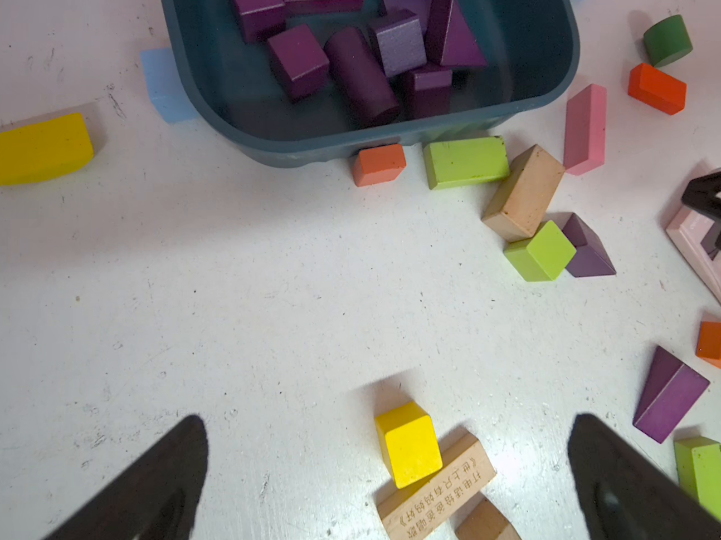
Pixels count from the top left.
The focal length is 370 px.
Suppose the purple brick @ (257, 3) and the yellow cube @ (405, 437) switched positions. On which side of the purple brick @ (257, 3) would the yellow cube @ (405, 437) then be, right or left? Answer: Left.
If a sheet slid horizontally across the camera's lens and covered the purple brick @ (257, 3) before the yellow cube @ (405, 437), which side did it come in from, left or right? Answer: Left.
